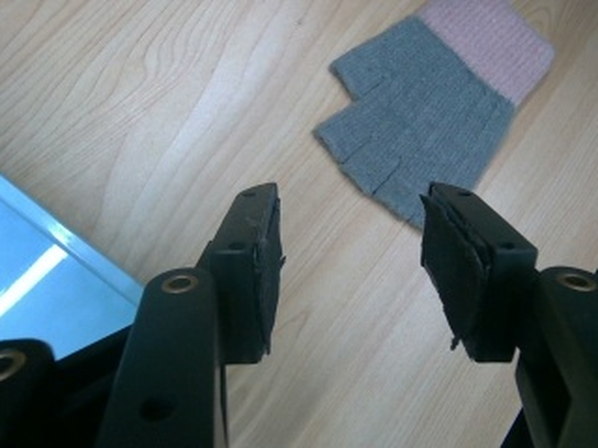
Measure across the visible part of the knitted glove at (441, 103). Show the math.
True size ≈ 10.0 cm
Opposite edges: (374, 40), (492, 152)
Size in pixels = √((492 − 374)² + (152 − 40)²) = 163 px
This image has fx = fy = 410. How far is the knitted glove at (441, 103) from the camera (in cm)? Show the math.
Depth = focal length × true size ÷ size in pixels = 410 × 10.0 ÷ 163 = 25.2 cm
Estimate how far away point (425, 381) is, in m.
0.214
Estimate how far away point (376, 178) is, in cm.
22.9
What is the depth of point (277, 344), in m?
0.206
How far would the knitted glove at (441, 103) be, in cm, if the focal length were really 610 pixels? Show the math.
Depth = focal length × true size ÷ size in pixels = 610 × 10.0 ÷ 163 = 37.4 cm
